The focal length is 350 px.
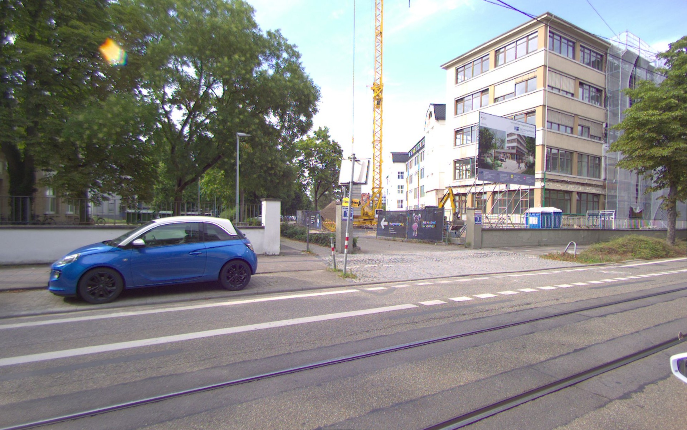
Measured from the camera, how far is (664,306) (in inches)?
244

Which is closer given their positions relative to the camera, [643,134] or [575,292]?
[575,292]

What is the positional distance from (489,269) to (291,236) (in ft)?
37.4

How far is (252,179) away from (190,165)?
9678 mm

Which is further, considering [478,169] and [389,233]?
[389,233]

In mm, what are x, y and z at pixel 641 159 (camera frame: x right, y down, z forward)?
(15667, -2968, 18668)

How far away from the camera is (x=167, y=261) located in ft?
21.8

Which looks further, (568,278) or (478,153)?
(478,153)

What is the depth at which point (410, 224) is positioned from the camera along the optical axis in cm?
2204

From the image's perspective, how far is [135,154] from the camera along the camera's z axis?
57.7 ft

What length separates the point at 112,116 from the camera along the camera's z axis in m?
14.6

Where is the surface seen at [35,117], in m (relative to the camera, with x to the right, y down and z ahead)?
(-15.94, -4.94, 18.11)

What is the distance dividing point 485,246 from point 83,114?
61.0 feet

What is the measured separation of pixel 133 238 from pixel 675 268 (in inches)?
604

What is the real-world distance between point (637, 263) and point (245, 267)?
45.2ft

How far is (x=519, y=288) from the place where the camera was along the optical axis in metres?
7.66

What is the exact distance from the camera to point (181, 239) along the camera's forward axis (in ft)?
22.8

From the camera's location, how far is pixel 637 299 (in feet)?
22.0

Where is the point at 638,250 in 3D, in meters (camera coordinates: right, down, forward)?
(13.56, 1.45, 16.34)

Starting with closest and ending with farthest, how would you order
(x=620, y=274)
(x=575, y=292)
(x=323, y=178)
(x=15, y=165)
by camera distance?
(x=575, y=292) < (x=620, y=274) < (x=15, y=165) < (x=323, y=178)

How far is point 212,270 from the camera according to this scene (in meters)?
7.05

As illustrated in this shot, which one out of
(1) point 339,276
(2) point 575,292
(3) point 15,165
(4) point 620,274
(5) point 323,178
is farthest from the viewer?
(5) point 323,178

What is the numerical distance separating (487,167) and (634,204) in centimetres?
3590
